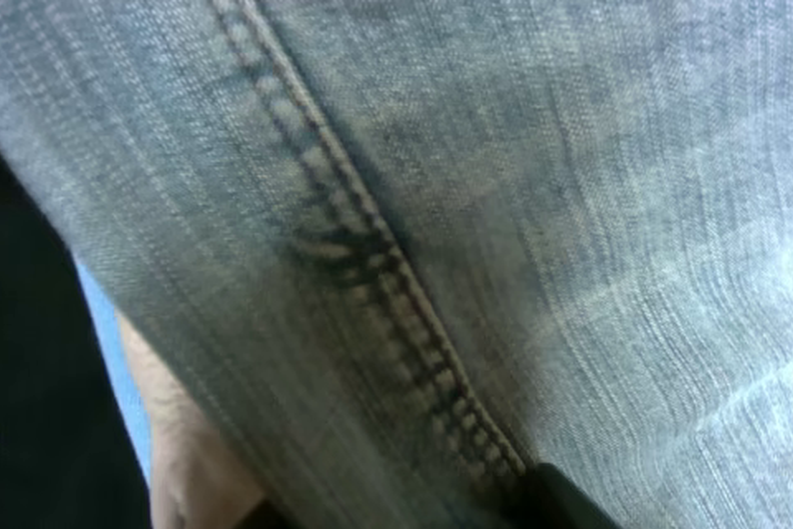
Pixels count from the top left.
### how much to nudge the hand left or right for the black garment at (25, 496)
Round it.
Around 3 inches to the left.

